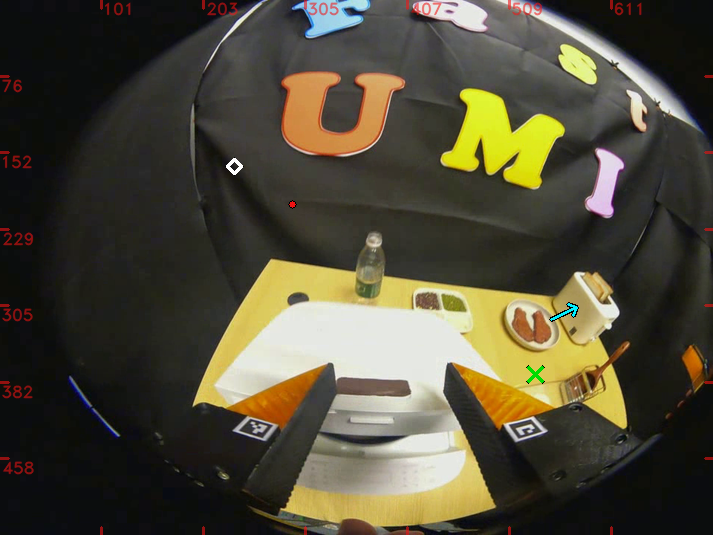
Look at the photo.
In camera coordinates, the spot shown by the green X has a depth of 37.6 centimeters.
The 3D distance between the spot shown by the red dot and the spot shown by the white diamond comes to 22.1 centimeters.
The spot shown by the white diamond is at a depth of 53.1 centimeters.
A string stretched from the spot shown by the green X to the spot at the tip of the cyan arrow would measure 27.1 centimeters.
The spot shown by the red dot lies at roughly 62.2 centimeters from the camera.
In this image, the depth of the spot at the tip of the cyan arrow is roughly 44.2 centimeters.
